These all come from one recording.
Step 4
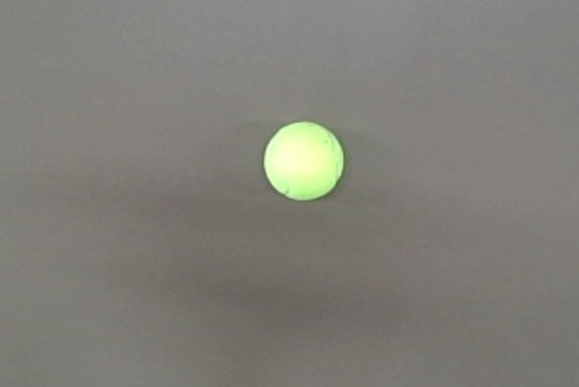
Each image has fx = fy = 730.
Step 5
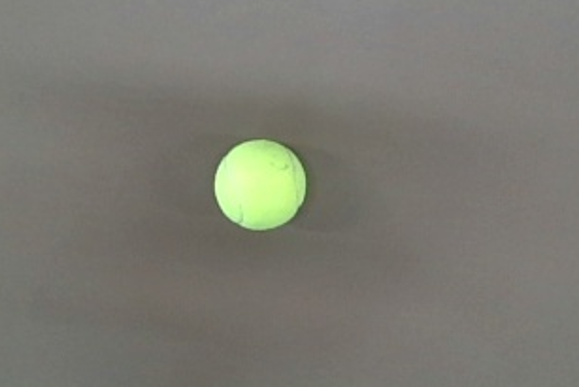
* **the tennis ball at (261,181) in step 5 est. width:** 68 mm
